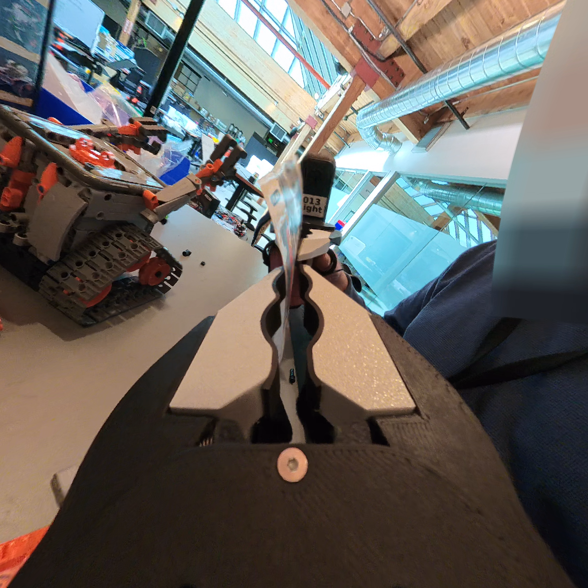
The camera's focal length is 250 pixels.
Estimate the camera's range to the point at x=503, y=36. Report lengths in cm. 150.3
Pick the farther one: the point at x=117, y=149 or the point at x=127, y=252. point at x=117, y=149
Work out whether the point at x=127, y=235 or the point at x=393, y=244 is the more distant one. point at x=393, y=244
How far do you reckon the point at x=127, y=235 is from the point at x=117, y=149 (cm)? 10.5
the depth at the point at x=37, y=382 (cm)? 16.1
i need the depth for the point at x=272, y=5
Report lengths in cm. 399.0
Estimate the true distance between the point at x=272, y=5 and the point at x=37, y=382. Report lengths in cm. 607.7
